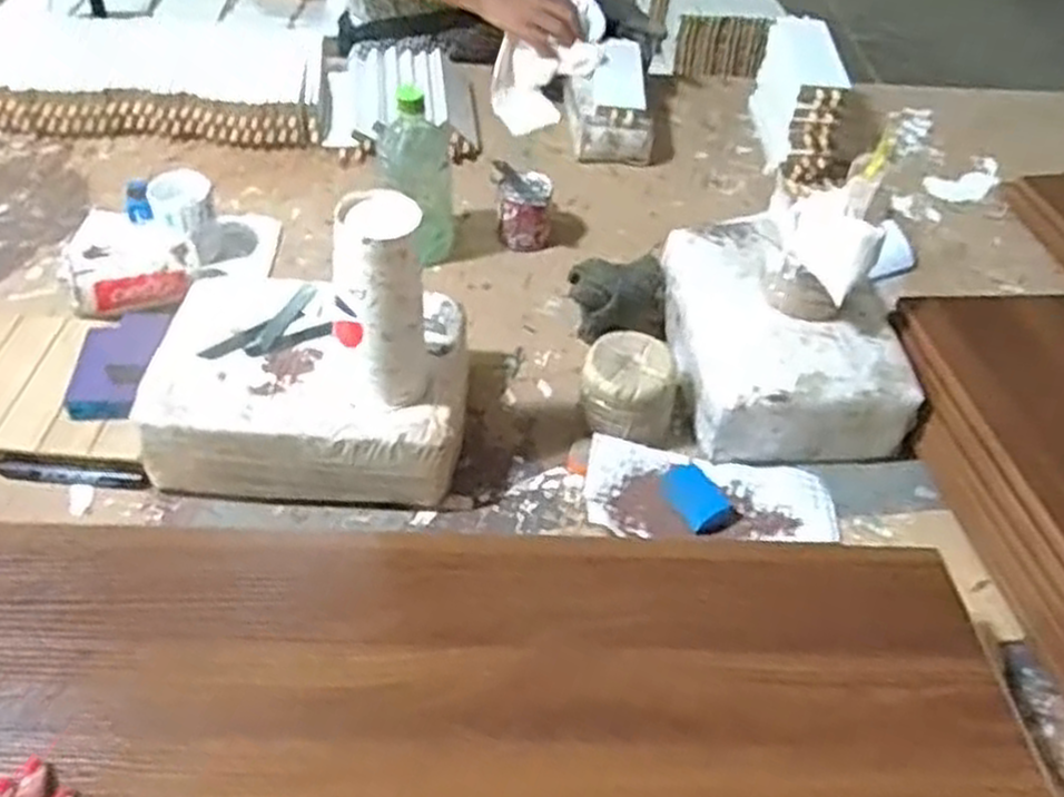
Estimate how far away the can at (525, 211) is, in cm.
105.9
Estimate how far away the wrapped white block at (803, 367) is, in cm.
91.7
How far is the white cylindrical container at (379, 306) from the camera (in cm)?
70.2
